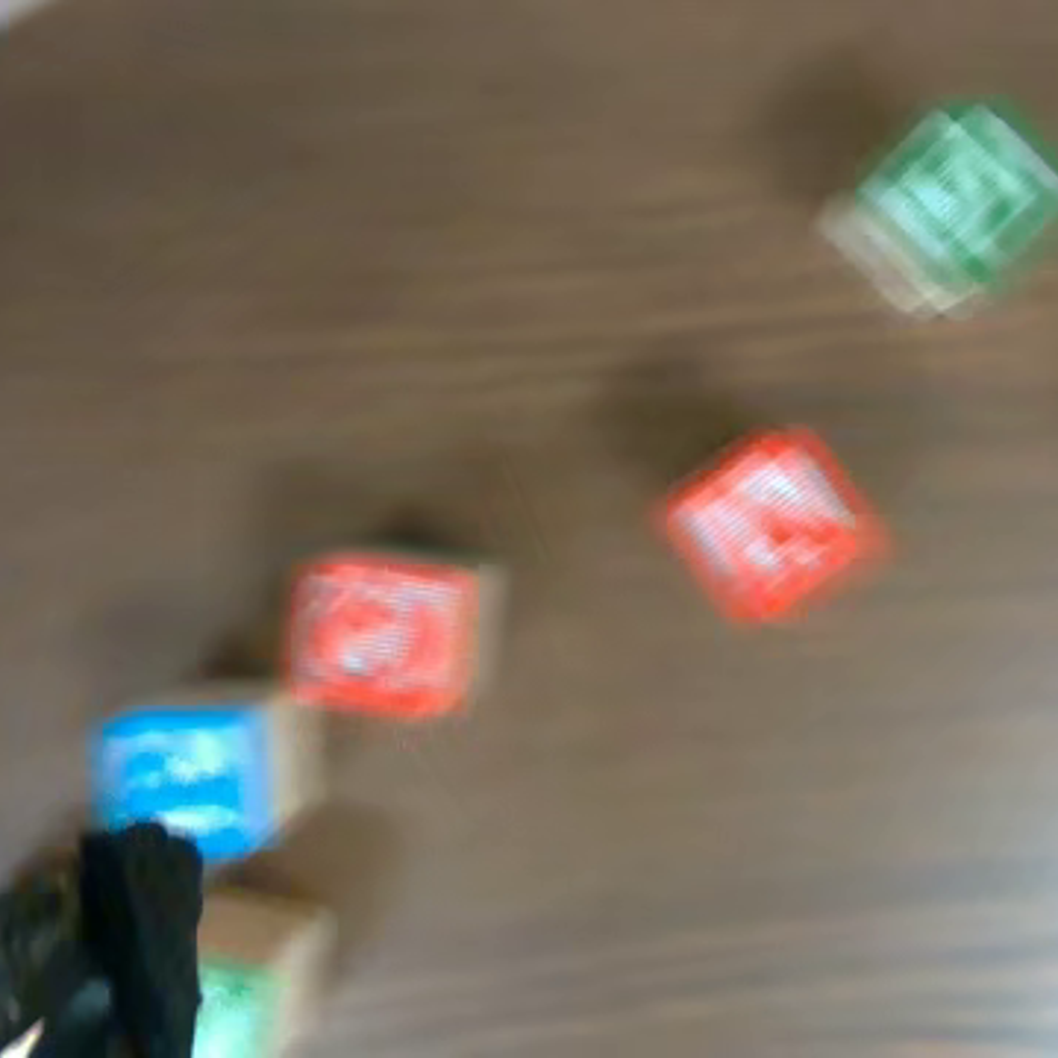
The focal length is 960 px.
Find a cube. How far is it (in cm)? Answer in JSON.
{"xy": [938, 224], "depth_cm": 19.3}
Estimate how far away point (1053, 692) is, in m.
0.228
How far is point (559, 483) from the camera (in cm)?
22.7
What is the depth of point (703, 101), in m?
0.223
